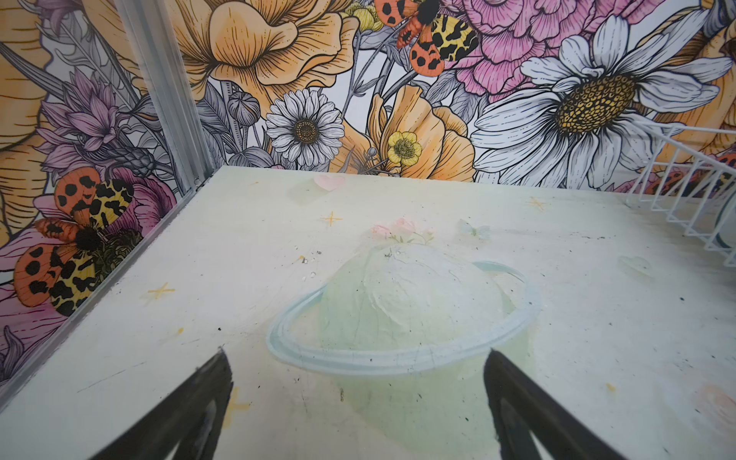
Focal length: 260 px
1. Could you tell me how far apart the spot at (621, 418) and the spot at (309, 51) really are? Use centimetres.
48.5 cm
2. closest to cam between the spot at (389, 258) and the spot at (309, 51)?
the spot at (389, 258)
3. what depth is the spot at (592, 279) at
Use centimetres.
29.7 cm
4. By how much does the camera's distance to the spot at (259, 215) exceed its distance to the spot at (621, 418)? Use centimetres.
15.8 cm
